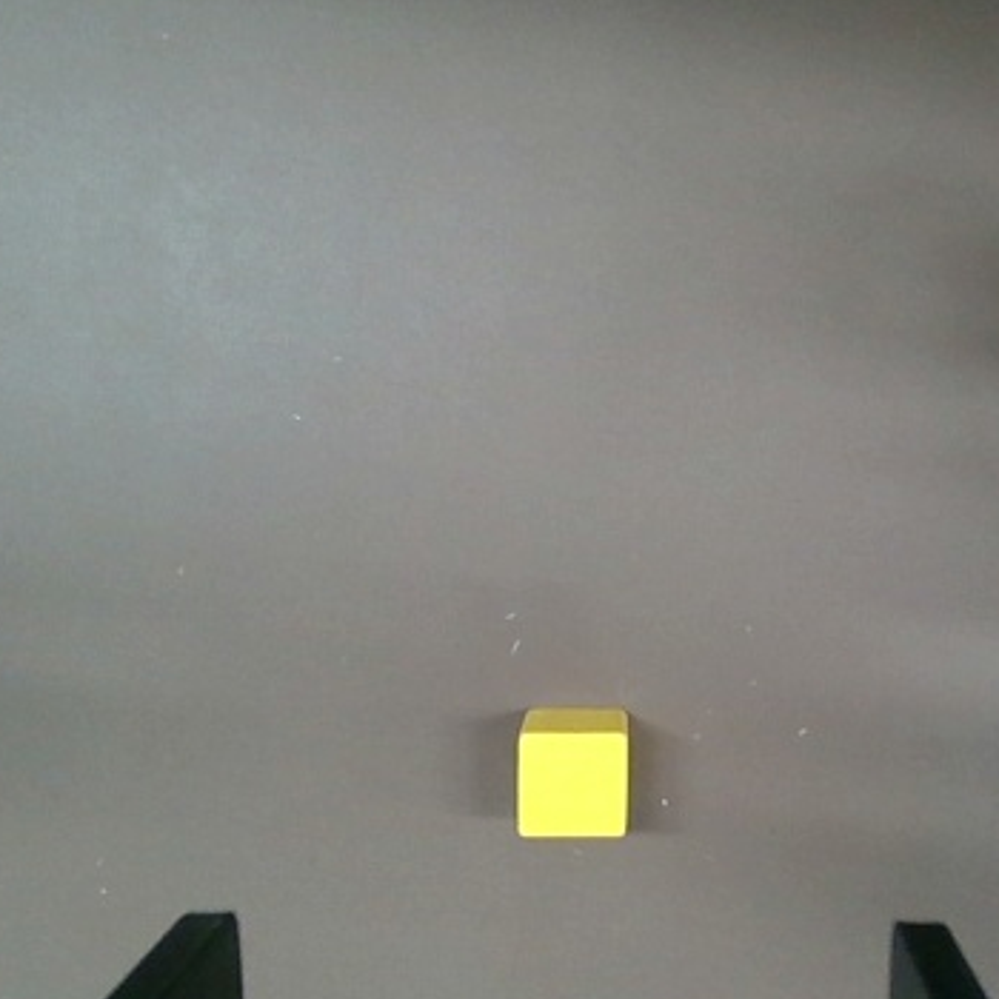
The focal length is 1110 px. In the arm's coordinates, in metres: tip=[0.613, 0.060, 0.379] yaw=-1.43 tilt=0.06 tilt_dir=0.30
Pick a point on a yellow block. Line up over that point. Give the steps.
Yellow block: at (569, 749)
Where the gripper would land: (627, 622)
Gap right in the picture ≈ -0.027 m
Gap up in the picture ≈ -0.052 m
Picture right, in the arm's axes = (cos(yaw), sin(yaw)) = (cos(-1.43), sin(-1.43)) = (0.140, -0.990)
Picture up, in the arm's axes = (-sin(yaw), cos(yaw)) = (0.990, 0.140)
Move = gap right * picture right + gap up * picture up = -0.027 * (0.140, -0.990) + (-0.052) * (0.990, 0.140) = (-0.055, 0.019) m
Goal = tip + move = (0.613, 0.060) + (-0.055, 0.019) = (0.558, 0.079) m
Length of the move = sqrt((-0.055)^2 + 0.019^2) = 0.058 m
Already lined up (within 0.02 m)? 0.058 >= 0.02, so no
